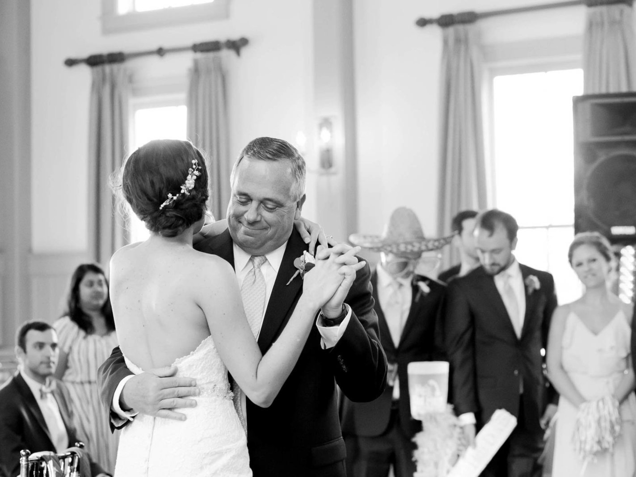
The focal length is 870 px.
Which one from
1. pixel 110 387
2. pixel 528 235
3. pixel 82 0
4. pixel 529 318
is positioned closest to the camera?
pixel 110 387

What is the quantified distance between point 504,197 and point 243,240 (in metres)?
5.67

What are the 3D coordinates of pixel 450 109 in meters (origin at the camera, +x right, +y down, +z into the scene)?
(1.12, -1.09, 7.32)

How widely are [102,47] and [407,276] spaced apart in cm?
555

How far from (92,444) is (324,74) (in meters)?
4.03

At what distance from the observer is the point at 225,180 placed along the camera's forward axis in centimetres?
803

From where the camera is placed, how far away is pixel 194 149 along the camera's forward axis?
6.51 feet

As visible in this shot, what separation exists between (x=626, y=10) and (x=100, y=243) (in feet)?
17.0

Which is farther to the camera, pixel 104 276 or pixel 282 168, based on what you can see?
pixel 104 276

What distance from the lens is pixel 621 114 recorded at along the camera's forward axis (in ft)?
16.5

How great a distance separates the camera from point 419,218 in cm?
753

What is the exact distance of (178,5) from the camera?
8728 millimetres

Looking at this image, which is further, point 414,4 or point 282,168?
point 414,4

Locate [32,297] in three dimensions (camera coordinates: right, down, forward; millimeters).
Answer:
(-2981, 612, 9000)

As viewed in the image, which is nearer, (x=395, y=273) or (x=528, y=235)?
(x=395, y=273)

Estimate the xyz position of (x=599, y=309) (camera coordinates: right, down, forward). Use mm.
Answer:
(1398, 351, 4320)

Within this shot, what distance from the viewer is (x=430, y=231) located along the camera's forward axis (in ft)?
24.6

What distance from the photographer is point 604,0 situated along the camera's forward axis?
6803 millimetres

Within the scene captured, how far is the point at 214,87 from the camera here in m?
8.20

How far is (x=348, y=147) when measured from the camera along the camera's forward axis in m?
7.54

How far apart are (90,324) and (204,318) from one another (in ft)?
10.9

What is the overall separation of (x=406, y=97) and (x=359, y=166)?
0.73 m

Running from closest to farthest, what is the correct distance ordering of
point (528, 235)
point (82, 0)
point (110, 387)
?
point (110, 387) → point (528, 235) → point (82, 0)
